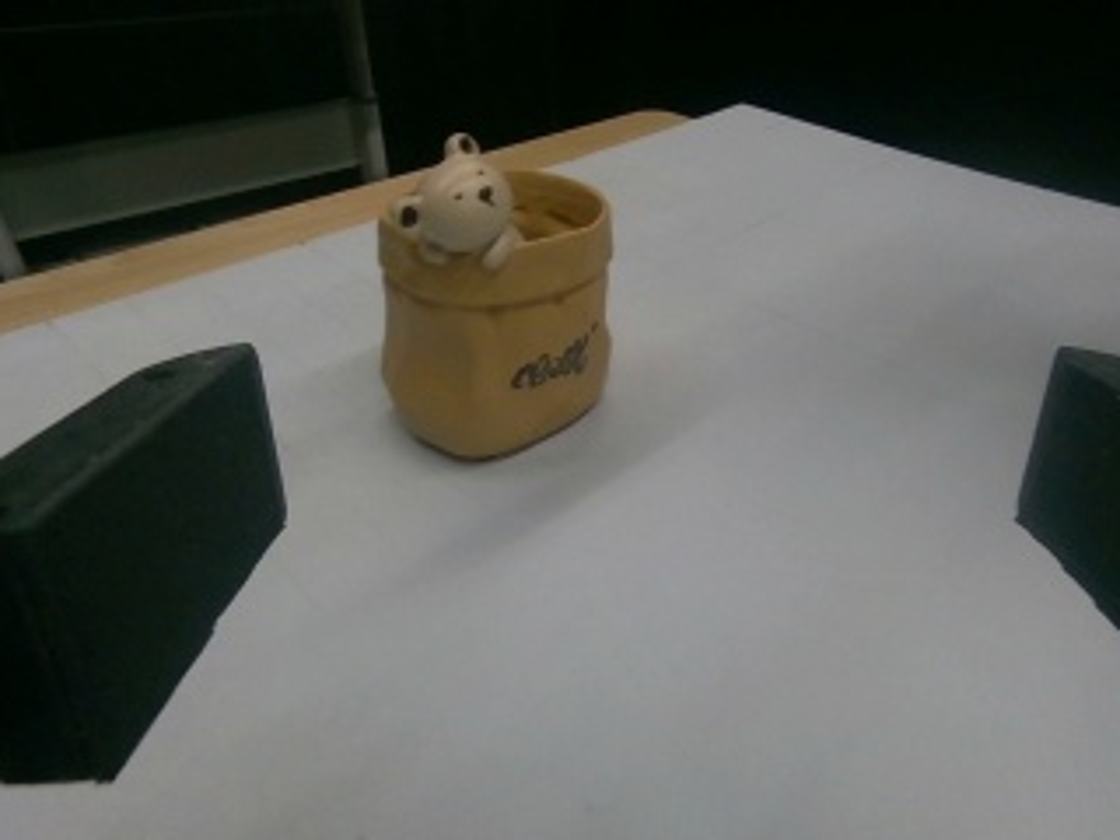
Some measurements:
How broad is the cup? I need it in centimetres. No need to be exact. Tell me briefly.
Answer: The cup has a width of 7 cm.
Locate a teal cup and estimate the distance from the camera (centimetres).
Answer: I'd need a view that shows the teal cup, and this one doesn't.
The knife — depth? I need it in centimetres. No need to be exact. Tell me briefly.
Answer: I can't find the knife in this picture.
